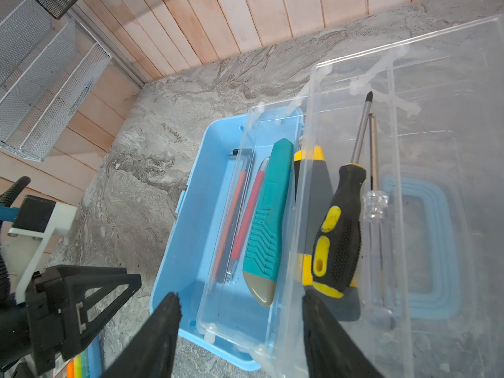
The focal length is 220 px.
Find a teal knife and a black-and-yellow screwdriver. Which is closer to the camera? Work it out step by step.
Teal knife: pixel (263, 251), depth ≈ 19.7 cm
Black-and-yellow screwdriver: pixel (337, 245), depth ≈ 13.0 cm
Compare the depths: 13.0 < 19.7
Closer: black-and-yellow screwdriver
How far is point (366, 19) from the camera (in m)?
0.38
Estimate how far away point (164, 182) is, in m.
0.46
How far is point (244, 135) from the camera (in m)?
0.33
